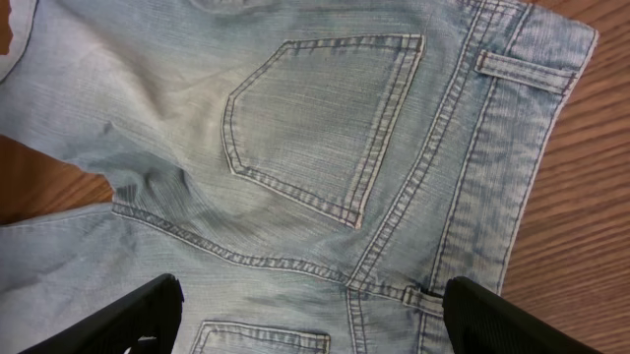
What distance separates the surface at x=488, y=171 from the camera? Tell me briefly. 21.7 cm or so.
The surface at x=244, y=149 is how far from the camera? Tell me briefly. The depth is 27.1 cm.
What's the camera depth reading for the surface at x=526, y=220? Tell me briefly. Estimated at 20.9 cm.
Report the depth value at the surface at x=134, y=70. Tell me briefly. Looks like 29.2 cm.
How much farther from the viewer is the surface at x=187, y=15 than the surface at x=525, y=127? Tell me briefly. Around 8.2 cm, I think.
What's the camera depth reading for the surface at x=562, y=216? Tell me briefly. Maybe 20.3 cm.
